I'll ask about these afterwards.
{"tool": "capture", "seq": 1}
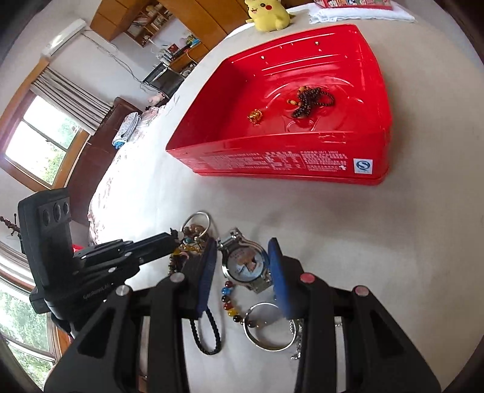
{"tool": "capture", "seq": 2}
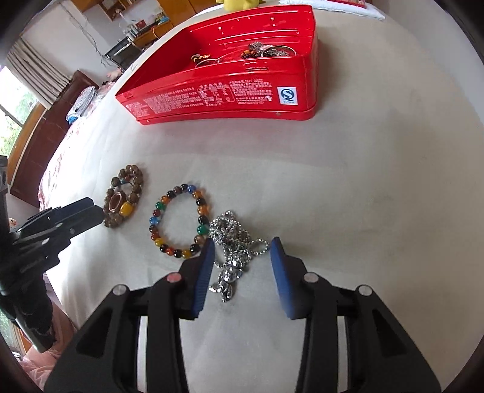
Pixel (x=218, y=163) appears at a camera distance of 16.3 cm.
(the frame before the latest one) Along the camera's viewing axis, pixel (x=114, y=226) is 40.5 cm out.
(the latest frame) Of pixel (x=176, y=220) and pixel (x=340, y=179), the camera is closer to pixel (x=340, y=179).
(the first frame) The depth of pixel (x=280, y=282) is 8.0 cm.
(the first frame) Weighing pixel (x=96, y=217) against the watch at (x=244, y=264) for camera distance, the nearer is the watch at (x=244, y=264).
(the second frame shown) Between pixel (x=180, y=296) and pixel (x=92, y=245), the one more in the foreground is pixel (x=180, y=296).
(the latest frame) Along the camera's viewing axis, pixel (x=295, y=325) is 10.0 cm out.
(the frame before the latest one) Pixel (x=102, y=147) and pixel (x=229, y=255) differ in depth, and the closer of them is pixel (x=229, y=255).
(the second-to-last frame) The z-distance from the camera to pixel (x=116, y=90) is 190.5 cm.
